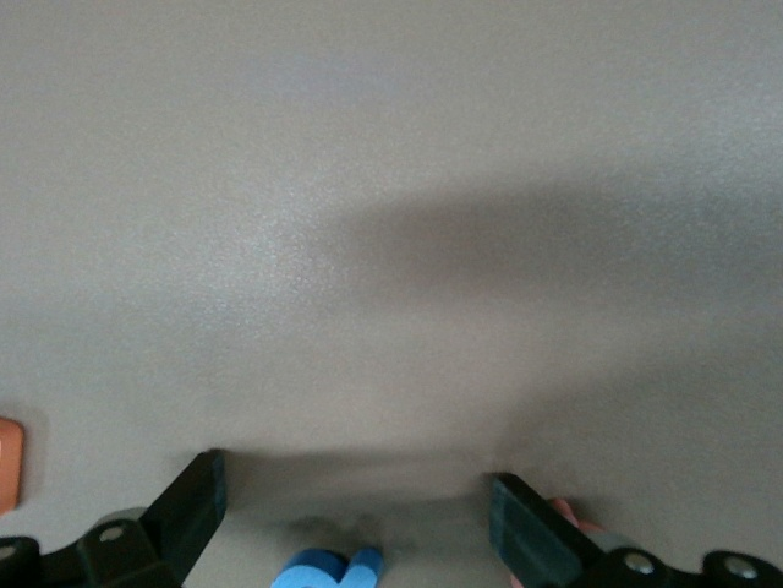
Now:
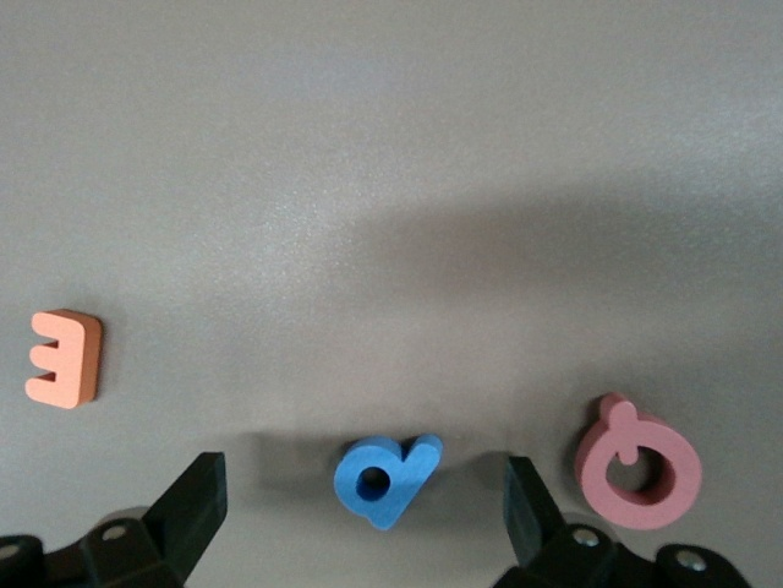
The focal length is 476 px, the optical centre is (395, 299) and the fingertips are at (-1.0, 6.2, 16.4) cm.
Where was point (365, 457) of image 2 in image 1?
[299, 577]
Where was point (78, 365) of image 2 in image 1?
out of view
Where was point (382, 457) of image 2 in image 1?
[317, 578]
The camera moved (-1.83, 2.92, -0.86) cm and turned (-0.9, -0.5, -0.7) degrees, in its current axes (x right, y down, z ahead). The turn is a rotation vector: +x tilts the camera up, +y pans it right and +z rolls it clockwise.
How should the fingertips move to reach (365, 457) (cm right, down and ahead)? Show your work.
In image 1: (299, 577)
Lens distortion: small
Without the rotation = (299, 577) rotated by (0.9, 0.5, 0.7) degrees = (301, 565)
Parallax in y = 565 - 457 = 108 px
Pixels from centre = 565 - 299 = 266 px
Depth = (focal length * move down - pixels from centre * move ahead) / parallax = (476 * 2.92 - 266 * (-0.86)) / 108 = (1389.92 - (-228.76)) / 108 = 1618.68 / 108 = 15.0 cm
Right of the camera = (x - centre x) * depth / focal length = (365 - 395) * 15.0 / 476 = -0.9 cm
Down from the camera = (y - centre y) * depth / focal length = (457 - 299) * 15.0 / 476 = 5.0 cm
From the fingertips = (right, down, depth) - fingertips = (-0.9, 5.0, 15.0) - (-1.0, 6.2, 16.4) = (0.1, -1.2, -1.4) cm
Is that point where the fingertips would close? maybe
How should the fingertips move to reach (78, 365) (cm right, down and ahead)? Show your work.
In image 1: out of view, so can't triangulate
Depth ≈ 15.7 cm
Right of the camera = (x - centre x) * depth / focal length = (78 - 395) * 15.7 / 476 = -10.5 cm
Down from the camera = (y - centre y) * depth / focal length = (365 - 299) * 15.7 / 476 = 2.2 cm
From the fingertips = (right, down, depth) - fingertips = (-10.5, 2.2, 15.7) - (-1.0, 6.2, 16.4) = (-9.5, -4.0, -0.7) cm
Is that point where the fingertips would close? no
